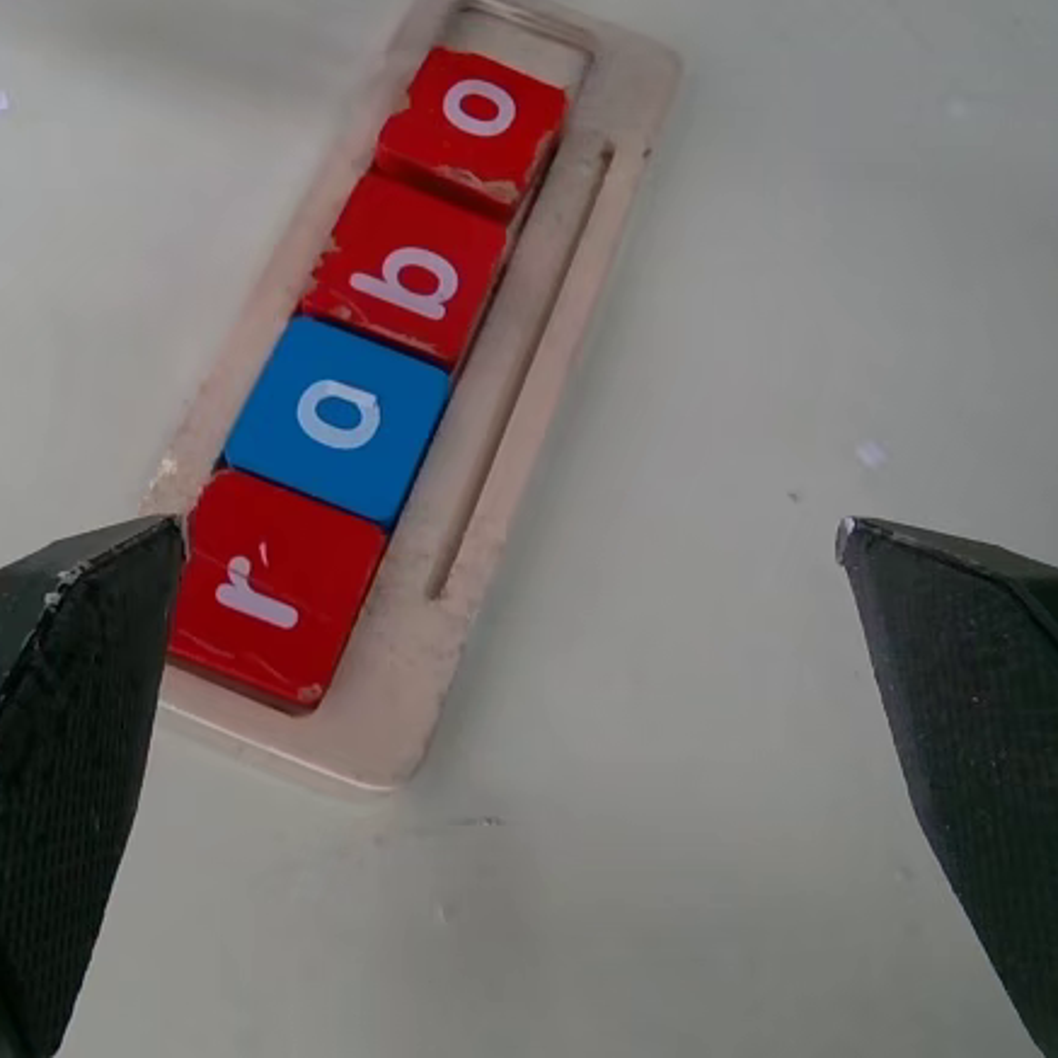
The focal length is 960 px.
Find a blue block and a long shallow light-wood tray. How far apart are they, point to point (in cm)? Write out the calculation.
Blue block: at (340, 417), depth ≈ 16.3 cm
Long shallow light-wood tray: at (366, 732), depth ≈ 15.0 cm
Offset across the image ≈ 5.1 cm
Depth offset = 16.3 − 15.0 = 1.3 cm
Distance = √(offset across the image² + depth offset²) = √(5.1² + 1.3²) = 5.3 cm
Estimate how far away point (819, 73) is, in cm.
21.5
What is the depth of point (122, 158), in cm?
19.1
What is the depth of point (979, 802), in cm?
7.8
